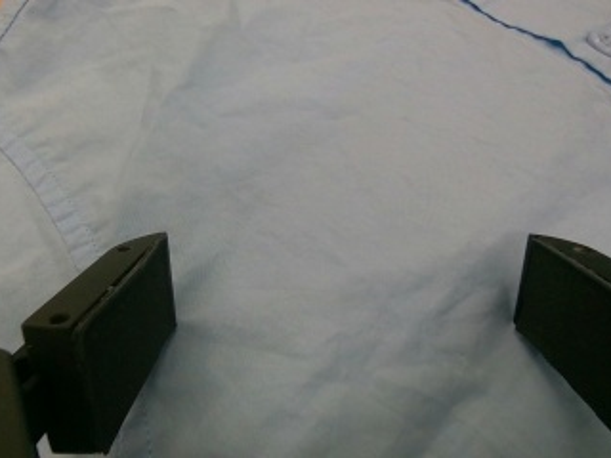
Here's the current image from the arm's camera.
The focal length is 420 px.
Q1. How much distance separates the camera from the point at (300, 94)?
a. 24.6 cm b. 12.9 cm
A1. b. 12.9 cm

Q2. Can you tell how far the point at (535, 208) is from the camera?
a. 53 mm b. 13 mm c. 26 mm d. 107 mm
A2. d. 107 mm

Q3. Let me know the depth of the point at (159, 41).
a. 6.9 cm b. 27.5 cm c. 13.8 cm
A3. c. 13.8 cm

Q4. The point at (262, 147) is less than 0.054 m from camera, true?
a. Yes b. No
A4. b. No

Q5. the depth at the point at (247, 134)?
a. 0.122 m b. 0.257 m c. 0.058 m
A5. a. 0.122 m

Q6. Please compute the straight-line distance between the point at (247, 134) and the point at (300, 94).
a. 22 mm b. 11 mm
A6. a. 22 mm

